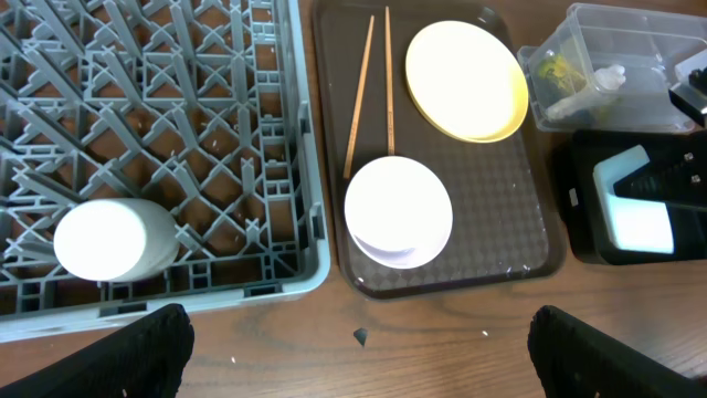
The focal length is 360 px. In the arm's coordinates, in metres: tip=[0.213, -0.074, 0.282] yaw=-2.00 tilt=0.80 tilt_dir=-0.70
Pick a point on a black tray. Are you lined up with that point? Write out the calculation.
Black tray: pixel (504, 248)
Spot straight below the gripper: (277, 314)
Offset right in the picture ≈ 0.273 m
Offset up in the picture ≈ 0.081 m
Picture right, in the arm's axes = (cos(yaw), sin(yaw)) = (cos(-2.00), sin(-2.00)) = (-0.416, -0.909)
Picture up, in the arm's axes = (-sin(yaw), cos(yaw)) = (0.909, -0.416)
Move = offset right × picture right + offset up × picture up = 0.273 × (-0.416, -0.909) + 0.081 × (0.909, -0.416) = (-0.040, -0.282) m
Target = tip + move = (0.213, -0.074) + (-0.040, -0.282) = (0.173, -0.356) m
Distance to move = √((-0.040)² + (-0.282)²) = 0.285 m
Lined up (within 0.02 m)? 0.285 ≥ 0.02, so no
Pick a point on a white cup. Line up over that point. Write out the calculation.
White cup: pixel (116, 244)
Spot straight below the gripper: (277, 314)
Offset right in the picture ≈ -0.121 m
Offset up in the picture ≈ 0.047 m
Picture right, in the arm's axes = (cos(yaw), sin(yaw)) = (cos(-2.00), sin(-2.00)) = (-0.416, -0.909)
Picture up, in the arm's axes = (-sin(yaw), cos(yaw)) = (0.909, -0.416)
Move = offset right × picture right + offset up × picture up = -0.121 × (-0.416, -0.909) + 0.047 × (0.909, -0.416) = (0.093, 0.090) m
Target = tip + move = (0.213, -0.074) + (0.093, 0.090) = (0.306, 0.016) m
Distance to move = √(0.093² + 0.090²) = 0.129 m
Lined up to begin with (within 0.02 m)? 0.129 ≥ 0.02, so no
